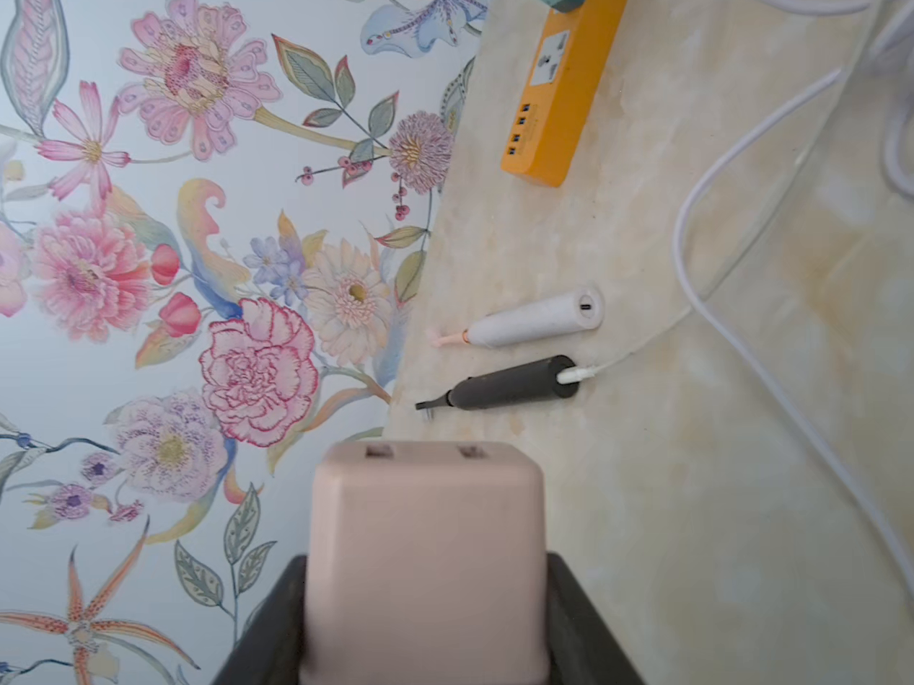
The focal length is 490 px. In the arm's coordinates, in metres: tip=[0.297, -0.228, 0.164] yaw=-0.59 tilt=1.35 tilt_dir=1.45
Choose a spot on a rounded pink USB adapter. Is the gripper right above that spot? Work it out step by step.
Rounded pink USB adapter: pixel (421, 560)
Where the gripper would land: (872, 608)
Offset right in the picture ≈ 0.020 m (as if seen from straight overhead; perspective puts the point's pixel left of the landing spot)
Offset up in the picture ≈ 0.001 m
Picture right, in the arm's axes = (cos(yaw), sin(yaw)) = (cos(-0.59), sin(-0.59)) = (0.831, -0.556)
Picture up, in the arm's axes = (-sin(yaw), cos(yaw)) = (0.556, 0.831)
Move = offset right × picture right + offset up × picture up = 0.020 × (0.831, -0.556) + 0.001 × (0.556, 0.831) = (0.017, -0.010) m
Goal = tip + move = (0.297, -0.228) + (0.017, -0.010) = (0.314, -0.238) m
Length of the move = √(0.017² + (-0.010)²) = 0.01972 m
Lined up (within 0.02 m)? 0.01972 < 0.02, so yes
